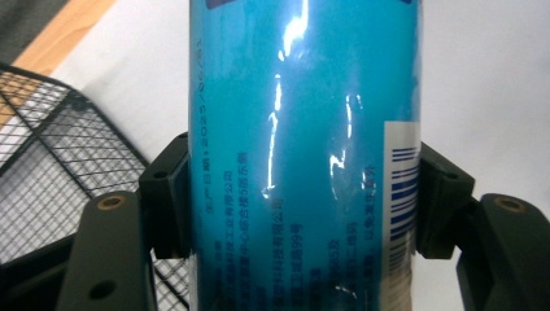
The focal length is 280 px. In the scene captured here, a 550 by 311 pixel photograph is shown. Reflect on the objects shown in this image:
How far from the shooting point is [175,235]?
78 mm

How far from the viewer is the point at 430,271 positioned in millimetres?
255

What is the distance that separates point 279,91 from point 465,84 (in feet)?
0.868

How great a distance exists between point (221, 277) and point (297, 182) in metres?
0.031

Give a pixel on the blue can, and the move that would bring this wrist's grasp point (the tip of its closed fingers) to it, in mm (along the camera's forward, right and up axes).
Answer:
[301, 148], offset (-46, 1, -3)

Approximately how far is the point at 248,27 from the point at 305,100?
20 mm

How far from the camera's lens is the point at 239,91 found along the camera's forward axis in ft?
0.209

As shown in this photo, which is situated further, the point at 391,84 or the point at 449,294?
the point at 449,294

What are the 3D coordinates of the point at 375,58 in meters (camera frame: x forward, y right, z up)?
(0.063, 0.022, 0.022)

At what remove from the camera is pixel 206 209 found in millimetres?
71

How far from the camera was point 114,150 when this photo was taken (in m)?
0.286

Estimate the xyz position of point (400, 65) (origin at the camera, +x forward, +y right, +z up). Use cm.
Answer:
(6.6, 3.0, 2.1)

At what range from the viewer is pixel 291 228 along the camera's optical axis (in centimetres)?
6.3

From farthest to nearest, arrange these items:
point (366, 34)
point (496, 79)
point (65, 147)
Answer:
point (65, 147) → point (496, 79) → point (366, 34)

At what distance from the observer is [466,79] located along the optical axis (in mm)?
255

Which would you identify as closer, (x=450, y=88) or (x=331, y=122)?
(x=331, y=122)

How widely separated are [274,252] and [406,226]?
0.035 m

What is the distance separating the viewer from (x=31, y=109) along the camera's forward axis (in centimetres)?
29.3
